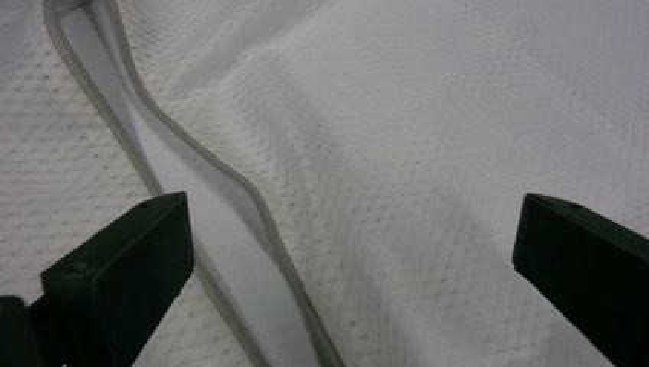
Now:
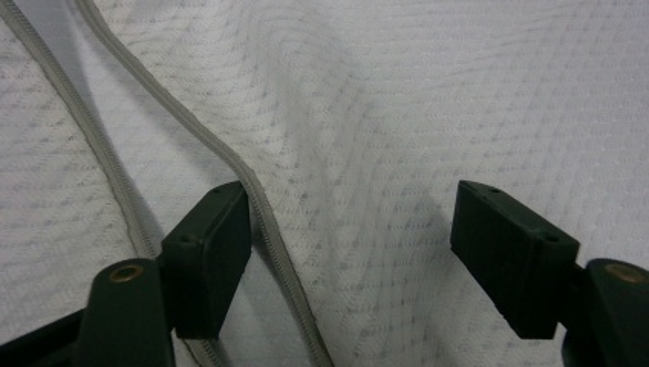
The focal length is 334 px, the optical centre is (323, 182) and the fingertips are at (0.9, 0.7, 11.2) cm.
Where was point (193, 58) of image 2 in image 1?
[212, 120]
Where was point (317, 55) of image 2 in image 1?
[296, 114]
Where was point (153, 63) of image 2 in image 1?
[187, 124]
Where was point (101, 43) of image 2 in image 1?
[151, 112]
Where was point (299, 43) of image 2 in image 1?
[283, 107]
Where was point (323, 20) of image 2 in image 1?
[299, 92]
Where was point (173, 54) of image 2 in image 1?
[199, 118]
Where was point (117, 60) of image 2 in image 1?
[161, 123]
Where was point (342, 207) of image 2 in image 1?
[317, 206]
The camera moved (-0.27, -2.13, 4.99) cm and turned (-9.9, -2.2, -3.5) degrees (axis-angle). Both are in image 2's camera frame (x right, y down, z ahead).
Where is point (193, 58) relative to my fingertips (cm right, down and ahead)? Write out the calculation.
In image 1: (212, 120)
Lens distortion: small
Without the rotation = (212, 120) rotated by (9.9, 2.2, 3.5) degrees = (227, 52)
Shift in x = 227 − 193 = 34 px
Pixels from centre = 227 − 323 = -96 px
Depth = (focal length × move right − pixels from centre × move ahead) / shift = (334 × (-0.27) − (-96) × 4.99) / 34 = (-90.18 − (-479.04)) / 34 = 388.86 / 34 = 11.4 cm
Right of the camera = (x − centre x) × depth / focal length = (193 − 323) × 11.4 / 334 = -4.4 cm
Down from the camera = (y − centre y) × depth / focal length = (58 − 182) × 11.4 / 334 = -4.2 cm
From the fingertips = (right, down, depth) − fingertips = (-4.4, -4.2, 11.4) − (0.9, 0.7, 11.2) = (-5.3, -4.9, 0.2) cm
Would the fingertips close on that exact spot? no
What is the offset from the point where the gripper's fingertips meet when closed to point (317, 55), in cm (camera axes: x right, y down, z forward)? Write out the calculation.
In image 1: (296, 114)
Lens distortion: small
Without the rotation = (296, 114) rotated by (9.9, 2.2, 3.5) degrees = (314, 50)
Shift in y = 50 − 55 = -5 px, too small to triangulate
Depth by eye ≈ 11.9 cm
Right of the camera = (x − centre x) × depth / focal length = (317 − 323) × 11.9 / 334 = -0.2 cm
Down from the camera = (y − centre y) × depth / focal length = (55 − 182) × 11.9 / 334 = -4.5 cm
From the fingertips = (right, down, depth) − fingertips = (-0.2, -4.5, 11.9) − (0.9, 0.7, 11.2) = (-1.1, -5.2, 0.7) cm
Would the fingertips close on that exact spot? no
